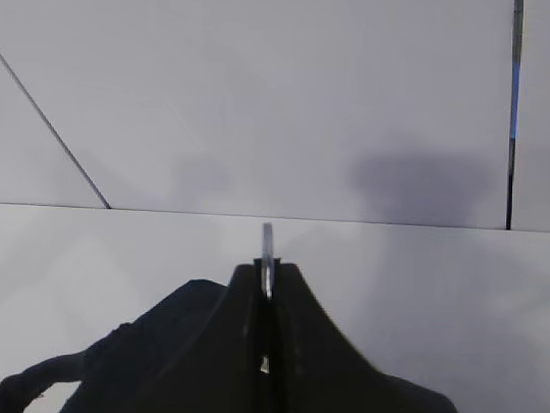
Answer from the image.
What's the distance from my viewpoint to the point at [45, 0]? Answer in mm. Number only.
368
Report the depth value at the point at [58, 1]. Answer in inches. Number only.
14.3
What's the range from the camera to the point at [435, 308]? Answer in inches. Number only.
14.5
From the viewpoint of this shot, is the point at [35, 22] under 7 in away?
Nope.
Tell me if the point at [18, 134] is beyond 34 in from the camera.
Nope.
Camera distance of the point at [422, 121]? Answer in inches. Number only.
13.3
